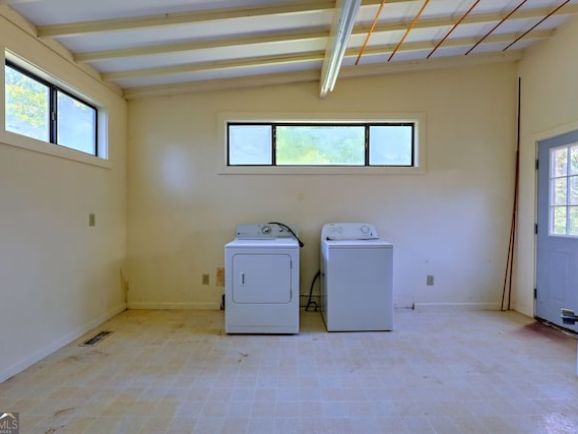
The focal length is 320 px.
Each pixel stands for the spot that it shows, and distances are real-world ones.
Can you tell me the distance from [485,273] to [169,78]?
420 cm

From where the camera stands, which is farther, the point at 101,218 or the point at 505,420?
the point at 101,218

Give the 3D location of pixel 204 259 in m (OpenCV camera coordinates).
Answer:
(-1.00, 0.51, 3.69)

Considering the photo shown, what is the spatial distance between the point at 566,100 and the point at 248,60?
10.1ft

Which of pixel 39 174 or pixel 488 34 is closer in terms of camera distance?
pixel 39 174

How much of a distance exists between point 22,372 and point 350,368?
7.70 feet

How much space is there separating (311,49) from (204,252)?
2458 millimetres

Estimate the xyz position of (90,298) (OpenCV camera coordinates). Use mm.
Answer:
(-1945, 798, 3032)

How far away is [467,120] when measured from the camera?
376 centimetres

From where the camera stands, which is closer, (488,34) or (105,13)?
(105,13)

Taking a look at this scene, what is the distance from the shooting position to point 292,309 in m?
2.96

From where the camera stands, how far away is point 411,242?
3764 mm

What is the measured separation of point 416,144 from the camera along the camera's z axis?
375 cm

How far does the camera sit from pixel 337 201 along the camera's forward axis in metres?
3.72

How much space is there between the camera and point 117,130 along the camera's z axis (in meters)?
3.47

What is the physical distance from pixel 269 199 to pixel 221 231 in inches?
26.6

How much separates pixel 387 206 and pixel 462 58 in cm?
188

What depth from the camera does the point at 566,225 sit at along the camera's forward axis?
316cm

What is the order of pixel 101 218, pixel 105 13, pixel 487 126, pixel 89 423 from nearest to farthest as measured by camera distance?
pixel 89 423 < pixel 105 13 < pixel 101 218 < pixel 487 126

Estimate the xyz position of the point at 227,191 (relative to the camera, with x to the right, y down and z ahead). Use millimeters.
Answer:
(-732, -298, 3686)

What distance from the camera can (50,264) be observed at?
8.20ft

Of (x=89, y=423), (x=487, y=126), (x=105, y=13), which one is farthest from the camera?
(x=487, y=126)

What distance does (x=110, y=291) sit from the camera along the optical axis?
3.37m
